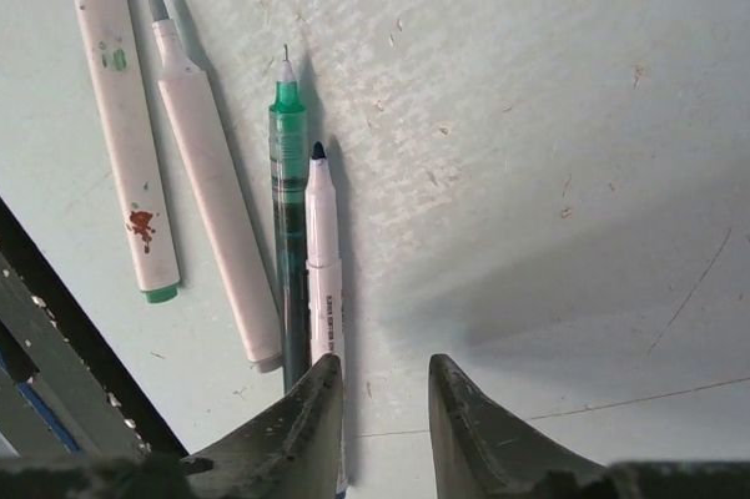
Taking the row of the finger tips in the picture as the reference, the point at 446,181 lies above it.
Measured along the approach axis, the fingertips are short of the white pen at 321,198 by 1.1 in.
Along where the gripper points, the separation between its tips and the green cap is 1.4 in.
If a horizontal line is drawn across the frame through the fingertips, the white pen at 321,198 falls above it.
